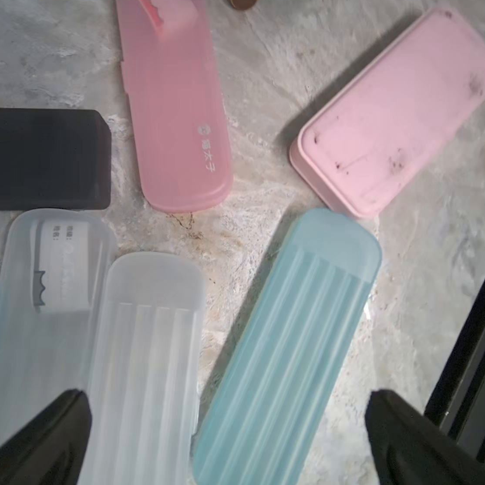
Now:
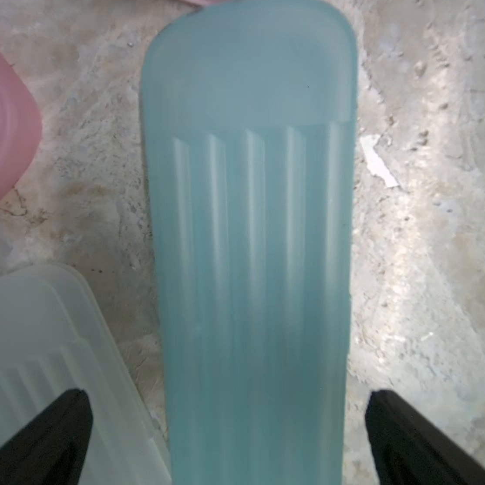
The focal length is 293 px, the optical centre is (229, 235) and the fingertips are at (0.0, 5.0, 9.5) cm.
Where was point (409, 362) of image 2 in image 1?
[348, 410]
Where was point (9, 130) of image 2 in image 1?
[218, 189]
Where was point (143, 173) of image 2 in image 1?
[268, 250]
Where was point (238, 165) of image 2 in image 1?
[323, 275]
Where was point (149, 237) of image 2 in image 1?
[254, 280]
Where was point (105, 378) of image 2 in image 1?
[193, 343]
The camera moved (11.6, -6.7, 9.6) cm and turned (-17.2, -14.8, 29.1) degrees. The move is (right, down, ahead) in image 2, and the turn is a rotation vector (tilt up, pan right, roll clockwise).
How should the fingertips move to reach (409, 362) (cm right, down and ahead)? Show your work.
Match in image 1: (348, 410)
Lens distortion: small, but non-square pixels can throw off triangulation
Estimated depth ~ 12.6 cm
Right of the camera ~ 7.8 cm
Down from the camera ~ 5.1 cm
Offset = (right, down, depth) - fingertips = (7.8, 5.1, 12.6) - (0.0, 5.0, 9.5) = (7.8, 0.1, 3.1) cm
If I closed now, would that point be between the fingertips? no
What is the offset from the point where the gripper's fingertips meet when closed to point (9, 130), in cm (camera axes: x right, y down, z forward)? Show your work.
Match in image 1: (218, 189)
Lens distortion: small
With the camera's turn undone = (218, 189) rotated by (17.2, 14.8, -29.1) degrees = (247, 86)
Parallax in x = 247 - 9 = 238 px
Pixels from centre = 247 - 229 = 18 px
Depth = (focal length * move right - pixels from centre * move ahead) / parallax = (293 * 11.6 - 18 * 9.6) / 238 = (3398.8 - 172.8) / 238 = 3226 / 238 = 13.6 cm
Right of the camera ~ -10.2 cm
Down from the camera ~ -4.6 cm
Offset = (right, down, depth) - fingertips = (-10.2, -4.6, 13.6) - (0.0, 5.0, 9.5) = (-10.2, -9.6, 4.1) cm
If I closed now, would that point be between the fingertips? no
